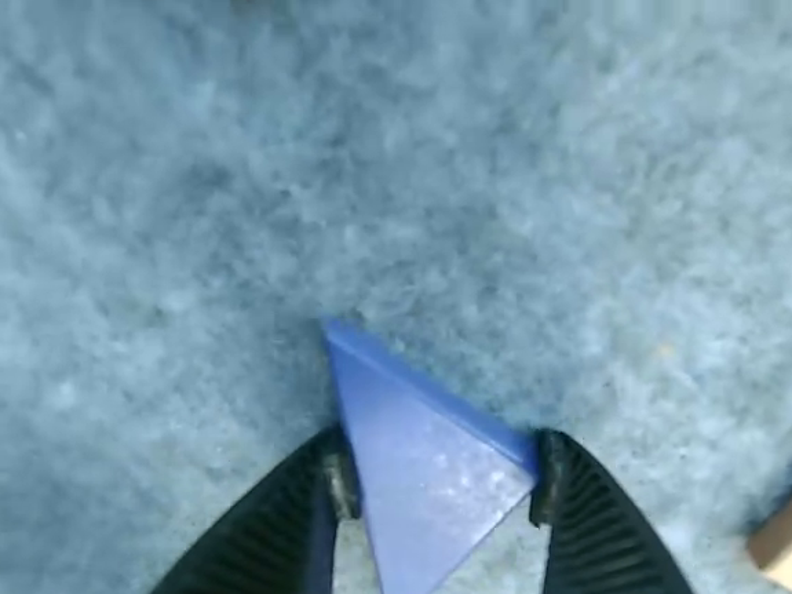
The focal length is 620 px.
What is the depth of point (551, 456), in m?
0.11
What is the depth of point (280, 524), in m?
0.09
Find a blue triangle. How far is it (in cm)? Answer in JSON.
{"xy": [445, 470], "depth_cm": 10.8}
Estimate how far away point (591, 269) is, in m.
0.10
